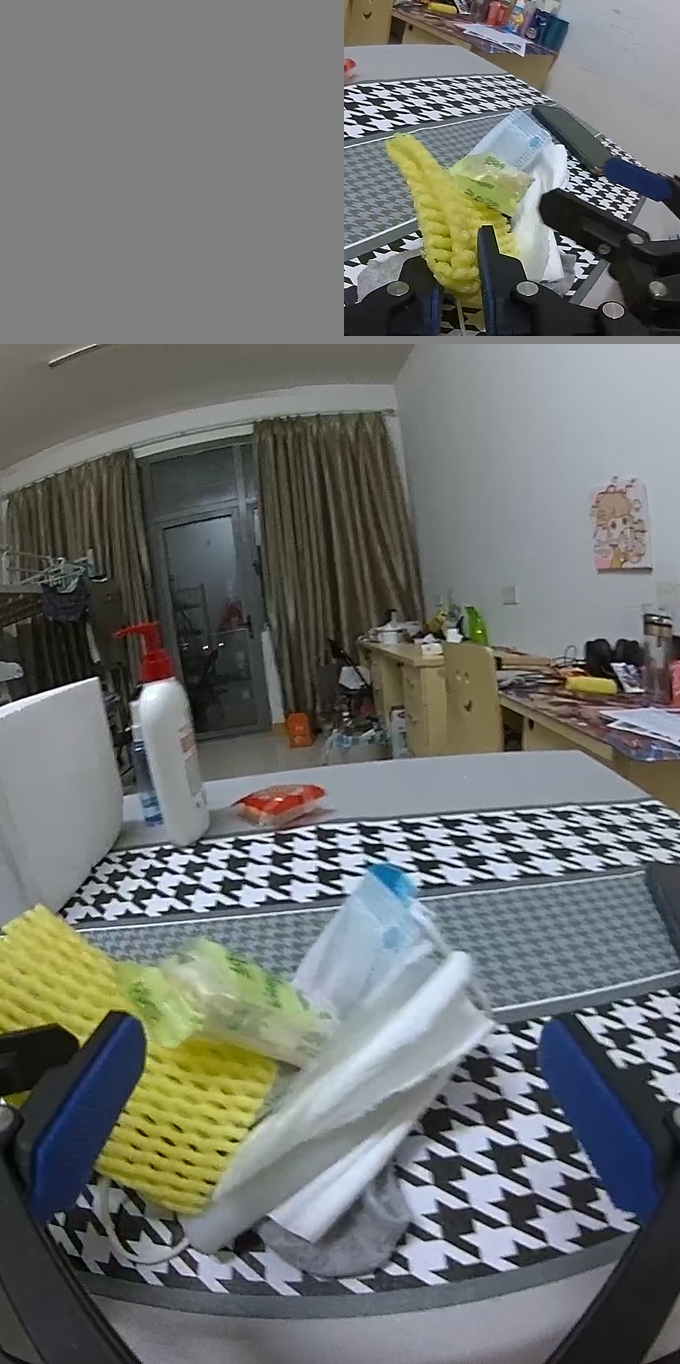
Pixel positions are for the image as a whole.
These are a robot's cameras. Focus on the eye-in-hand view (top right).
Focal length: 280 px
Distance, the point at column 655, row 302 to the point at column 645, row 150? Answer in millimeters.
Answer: Somewhere around 1147 mm.
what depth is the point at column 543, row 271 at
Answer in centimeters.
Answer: It's roughly 19.0 cm from the lens.
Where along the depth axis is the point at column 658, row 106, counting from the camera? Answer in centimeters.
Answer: I'd estimate 100.8 cm.
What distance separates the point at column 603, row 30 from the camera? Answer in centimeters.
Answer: Roughly 103.3 cm from the viewpoint.
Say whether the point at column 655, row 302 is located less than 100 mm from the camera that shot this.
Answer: Yes.
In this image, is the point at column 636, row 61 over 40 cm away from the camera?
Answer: Yes.
